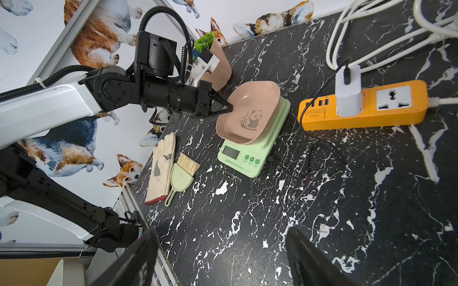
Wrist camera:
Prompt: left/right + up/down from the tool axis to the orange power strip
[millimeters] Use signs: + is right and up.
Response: +172, +0

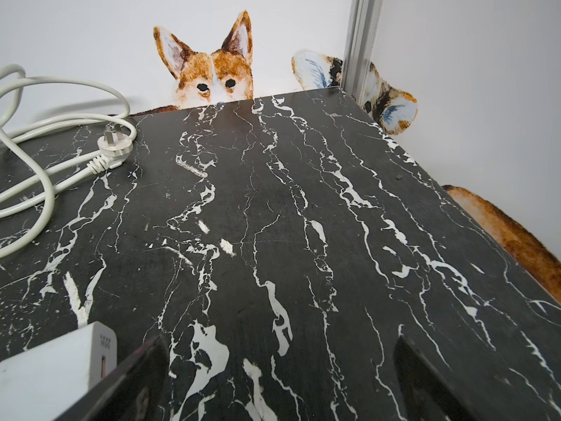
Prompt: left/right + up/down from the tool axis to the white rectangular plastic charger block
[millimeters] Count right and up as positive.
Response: -133, -48

